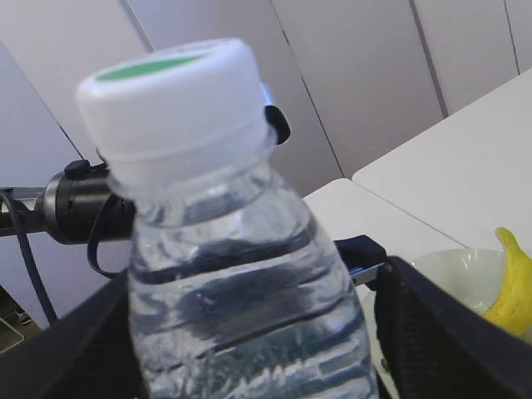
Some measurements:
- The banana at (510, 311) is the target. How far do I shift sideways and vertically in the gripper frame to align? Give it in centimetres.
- The in-plane displacement from the gripper axis to the banana at (510, 311) amounts to 25.4 centimetres to the right and 21.7 centimetres down.
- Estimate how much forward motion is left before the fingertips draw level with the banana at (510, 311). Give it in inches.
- That'd be 8.7 inches.
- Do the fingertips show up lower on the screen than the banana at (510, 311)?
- No.
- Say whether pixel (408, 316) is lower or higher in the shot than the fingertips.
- Pixel (408, 316) is lower in the shot.
